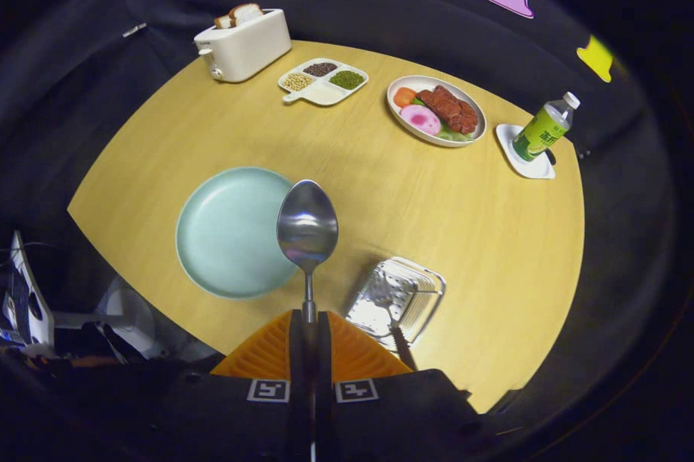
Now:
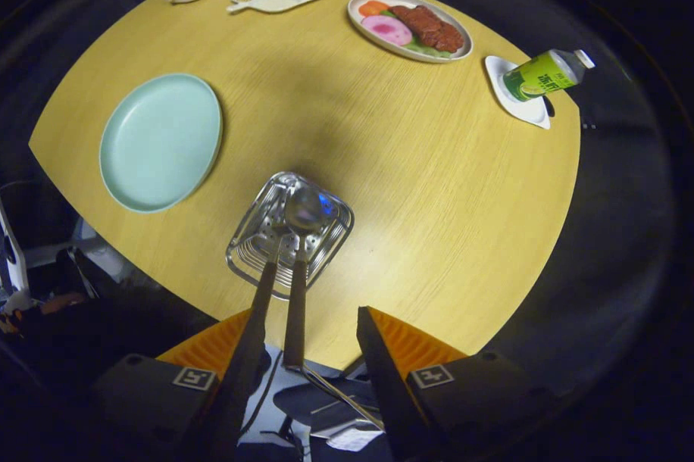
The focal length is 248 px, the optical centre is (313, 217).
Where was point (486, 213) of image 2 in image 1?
[520, 266]
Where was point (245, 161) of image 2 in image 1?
hidden
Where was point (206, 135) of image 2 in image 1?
hidden
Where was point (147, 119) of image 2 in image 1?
[222, 207]
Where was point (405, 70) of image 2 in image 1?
[442, 158]
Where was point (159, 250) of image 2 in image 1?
[239, 332]
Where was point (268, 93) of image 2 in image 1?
[340, 190]
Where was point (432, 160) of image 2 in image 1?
[476, 233]
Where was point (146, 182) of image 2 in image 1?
[226, 267]
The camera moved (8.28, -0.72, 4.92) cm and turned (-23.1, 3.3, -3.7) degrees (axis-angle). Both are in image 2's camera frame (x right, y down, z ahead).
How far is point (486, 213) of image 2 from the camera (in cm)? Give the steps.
Match in image 1: (520, 266)
Lens distortion: too large to triangulate
Depth ≈ 26.4 cm
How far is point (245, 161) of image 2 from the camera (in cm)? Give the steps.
Match in image 1: hidden, so can't triangulate
Depth ≈ 27.8 cm
